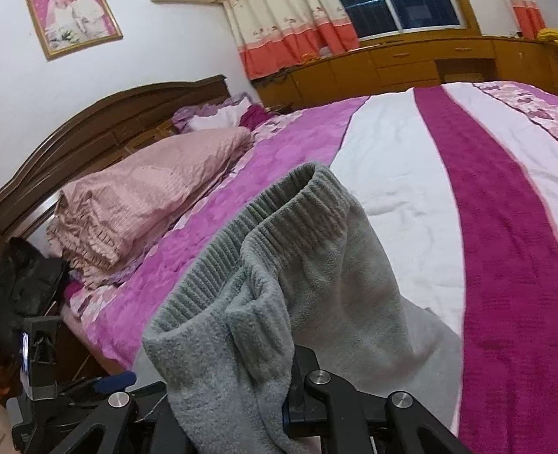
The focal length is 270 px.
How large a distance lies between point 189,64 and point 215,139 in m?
1.21

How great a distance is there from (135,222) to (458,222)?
71.9 centimetres

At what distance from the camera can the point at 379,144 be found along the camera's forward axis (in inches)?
26.93

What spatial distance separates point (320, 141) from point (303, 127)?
33.1 centimetres

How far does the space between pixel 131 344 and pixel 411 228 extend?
483 millimetres

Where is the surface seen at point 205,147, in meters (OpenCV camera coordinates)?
(-0.274, -0.310, 0.966)

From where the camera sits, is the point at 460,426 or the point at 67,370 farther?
the point at 67,370

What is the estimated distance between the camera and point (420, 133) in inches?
25.94

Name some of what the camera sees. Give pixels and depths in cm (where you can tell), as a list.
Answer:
- pants (261, 243)
- dark headboard (95, 139): 108.8 cm

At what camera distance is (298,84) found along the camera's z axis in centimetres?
224.0

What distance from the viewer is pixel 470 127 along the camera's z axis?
57.6cm

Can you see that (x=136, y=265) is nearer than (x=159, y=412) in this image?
No

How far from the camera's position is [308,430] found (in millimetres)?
64

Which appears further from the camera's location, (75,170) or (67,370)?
(75,170)

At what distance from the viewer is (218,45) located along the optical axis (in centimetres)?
200.6

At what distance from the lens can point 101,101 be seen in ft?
3.58

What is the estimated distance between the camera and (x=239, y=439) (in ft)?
0.19

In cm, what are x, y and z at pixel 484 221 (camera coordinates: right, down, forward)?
(30.7, -1.8, 31.3)
